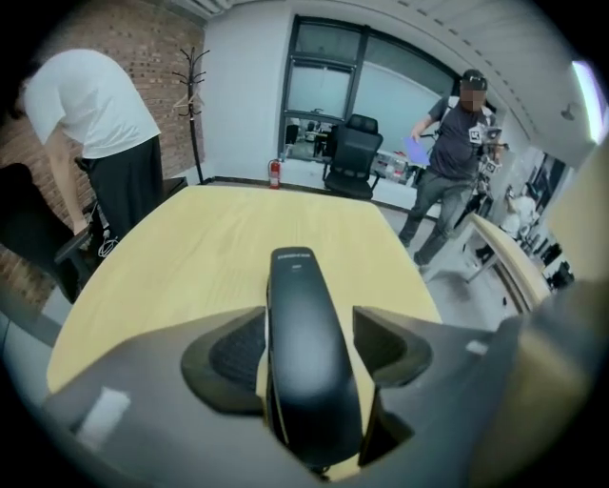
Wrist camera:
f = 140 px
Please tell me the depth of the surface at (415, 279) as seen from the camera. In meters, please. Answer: It's 0.187 meters away.
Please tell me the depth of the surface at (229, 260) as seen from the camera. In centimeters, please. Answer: Roughly 18.5 centimeters from the viewpoint.
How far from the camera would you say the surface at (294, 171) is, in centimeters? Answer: 192.8 centimeters, roughly.
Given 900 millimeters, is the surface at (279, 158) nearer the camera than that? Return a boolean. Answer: False
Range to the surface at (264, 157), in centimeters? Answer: Roughly 181.8 centimeters.
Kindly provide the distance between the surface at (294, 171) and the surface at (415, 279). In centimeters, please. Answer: Best guess: 205.2 centimeters.
